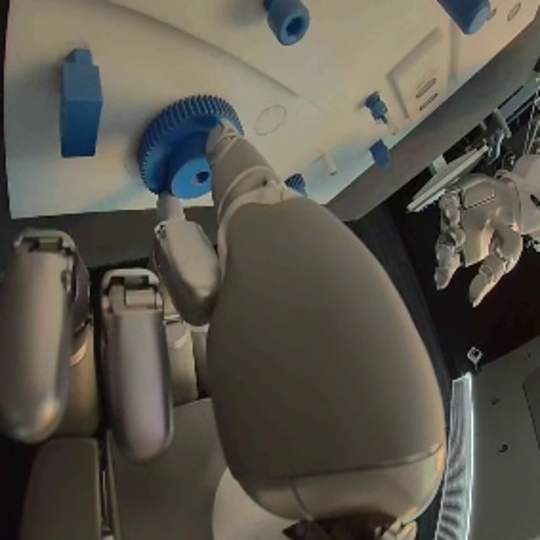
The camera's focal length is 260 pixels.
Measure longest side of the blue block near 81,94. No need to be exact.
30 millimeters

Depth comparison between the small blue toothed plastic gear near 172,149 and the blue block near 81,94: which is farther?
The small blue toothed plastic gear

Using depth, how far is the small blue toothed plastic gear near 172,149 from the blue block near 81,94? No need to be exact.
63 millimeters

